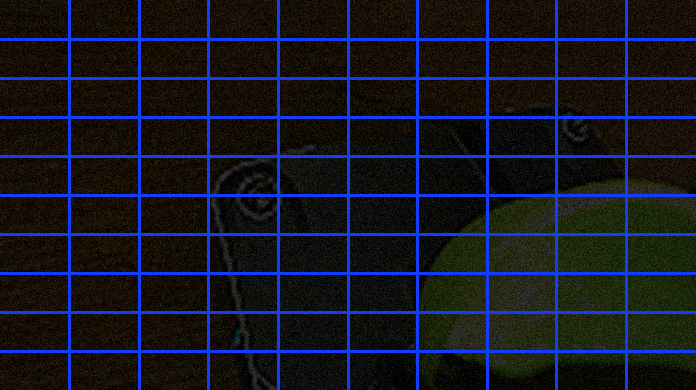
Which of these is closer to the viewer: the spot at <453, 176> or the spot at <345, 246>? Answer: spot at <345, 246>
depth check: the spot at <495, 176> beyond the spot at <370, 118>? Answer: no
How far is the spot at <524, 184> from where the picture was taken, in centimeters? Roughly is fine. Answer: 59
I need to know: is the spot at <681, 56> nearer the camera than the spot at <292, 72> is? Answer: no
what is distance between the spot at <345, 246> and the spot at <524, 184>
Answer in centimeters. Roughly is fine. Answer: 31
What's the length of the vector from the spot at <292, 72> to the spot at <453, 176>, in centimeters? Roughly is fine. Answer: 40
